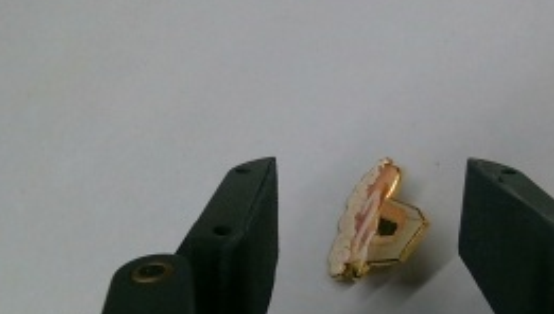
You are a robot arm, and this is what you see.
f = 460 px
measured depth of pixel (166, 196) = 6.9 inches
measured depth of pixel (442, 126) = 5.6 inches
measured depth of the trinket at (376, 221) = 5.0 inches
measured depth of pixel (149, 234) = 6.8 inches
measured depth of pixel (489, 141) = 5.2 inches
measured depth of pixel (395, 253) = 4.6 inches
